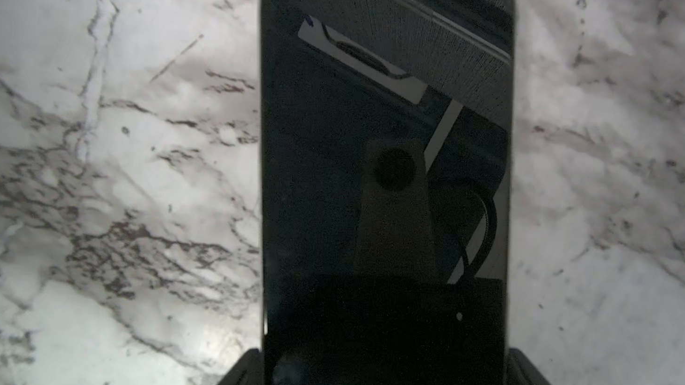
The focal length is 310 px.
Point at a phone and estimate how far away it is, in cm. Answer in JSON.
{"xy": [387, 39], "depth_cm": 9.0}
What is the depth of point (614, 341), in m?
0.100
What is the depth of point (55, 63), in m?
0.099
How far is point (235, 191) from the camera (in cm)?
10.0
